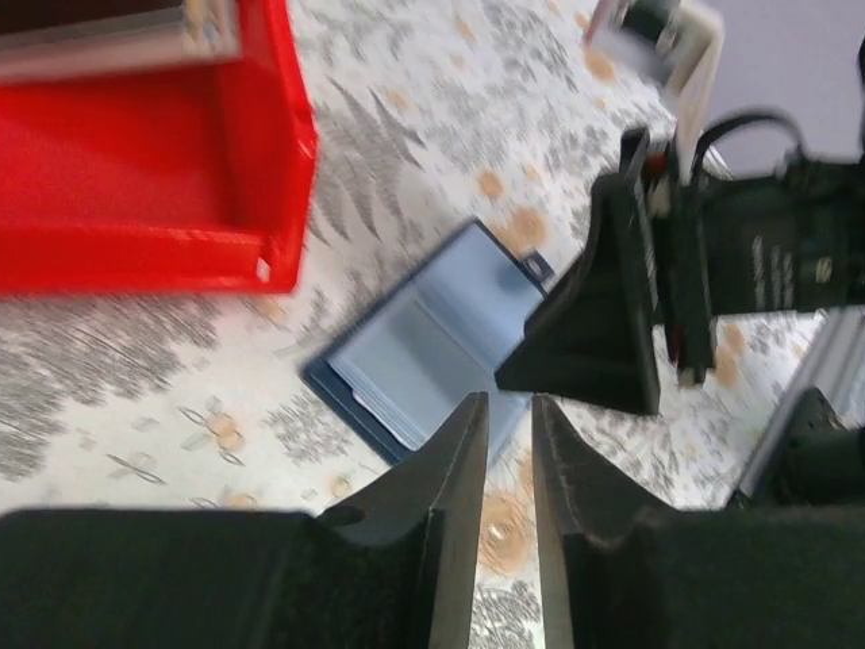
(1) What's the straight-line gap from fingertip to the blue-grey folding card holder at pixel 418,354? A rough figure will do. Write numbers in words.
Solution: Sixteen centimetres.
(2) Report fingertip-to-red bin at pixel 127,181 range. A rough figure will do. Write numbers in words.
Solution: Twenty-two centimetres.
